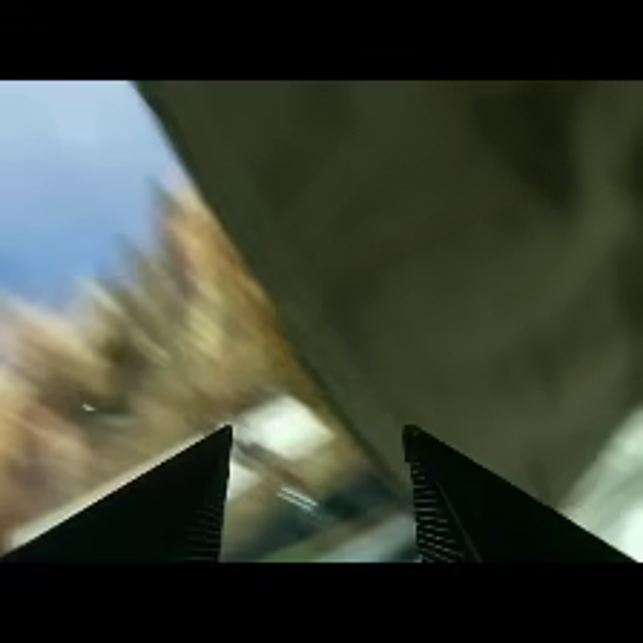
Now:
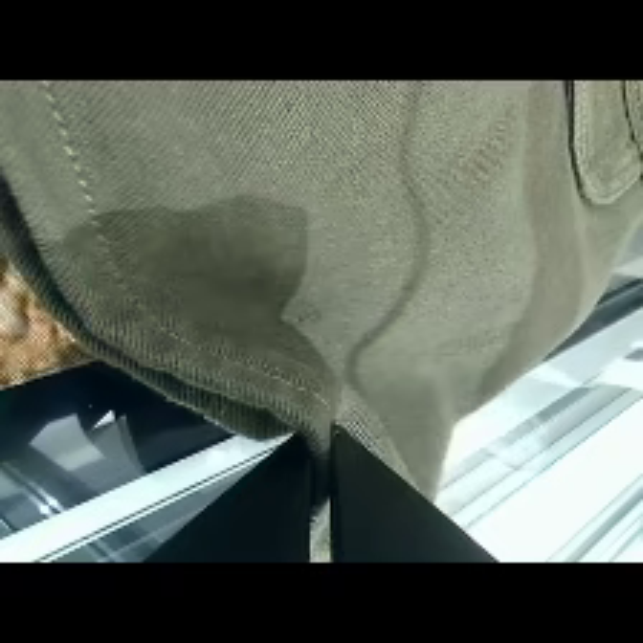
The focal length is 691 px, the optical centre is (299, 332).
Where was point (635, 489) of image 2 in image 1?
out of view
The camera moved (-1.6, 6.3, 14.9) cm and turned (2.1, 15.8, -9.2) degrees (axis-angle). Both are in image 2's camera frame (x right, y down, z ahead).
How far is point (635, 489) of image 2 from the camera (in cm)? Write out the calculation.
In image 1: out of view, so can't triangulate
Depth by eye ≈ 37.7 cm
